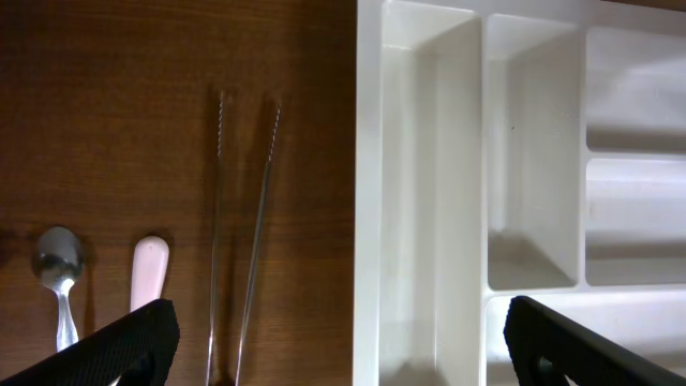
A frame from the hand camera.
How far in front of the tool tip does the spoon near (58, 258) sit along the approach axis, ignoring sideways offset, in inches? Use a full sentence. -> In the pointing direction, the distance still to close between the jaws and the spoon near (58, 258) is 4.6 in.
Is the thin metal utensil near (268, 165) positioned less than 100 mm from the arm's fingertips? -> nope
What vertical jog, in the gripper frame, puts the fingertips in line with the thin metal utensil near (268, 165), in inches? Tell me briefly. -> It's 0.9 in down.
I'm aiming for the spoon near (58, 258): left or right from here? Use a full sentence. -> With the gripper as reference, the spoon near (58, 258) sits to the left.
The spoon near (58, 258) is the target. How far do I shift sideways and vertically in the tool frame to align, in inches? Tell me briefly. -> Shift 7.5 in left and 2.7 in down.
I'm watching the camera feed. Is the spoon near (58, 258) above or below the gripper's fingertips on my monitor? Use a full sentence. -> In the camera image, the spoon near (58, 258) is above the gripper's fingertips.
